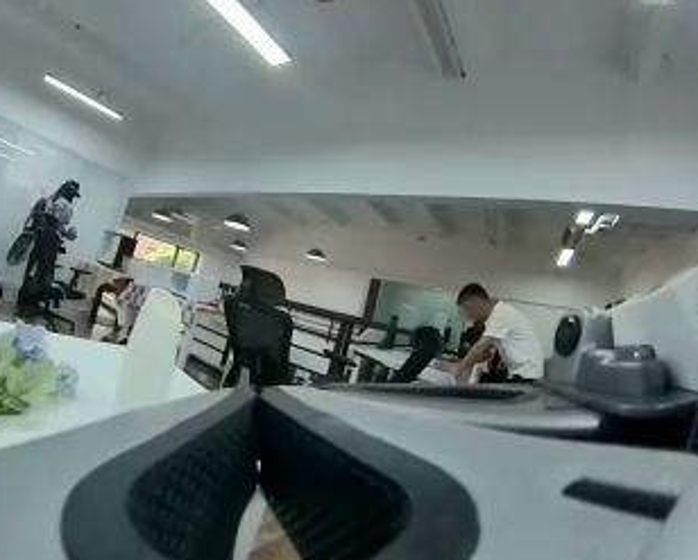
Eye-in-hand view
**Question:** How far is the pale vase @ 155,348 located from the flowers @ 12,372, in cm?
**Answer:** approximately 19.2 centimetres

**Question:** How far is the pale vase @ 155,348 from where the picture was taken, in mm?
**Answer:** approximately 423 millimetres

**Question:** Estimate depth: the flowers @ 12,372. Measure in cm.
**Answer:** approximately 29.3 centimetres

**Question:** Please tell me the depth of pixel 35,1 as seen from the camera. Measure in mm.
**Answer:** approximately 2259 millimetres

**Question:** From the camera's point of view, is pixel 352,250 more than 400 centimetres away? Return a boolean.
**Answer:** true

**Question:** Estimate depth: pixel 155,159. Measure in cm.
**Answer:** approximately 517.4 centimetres

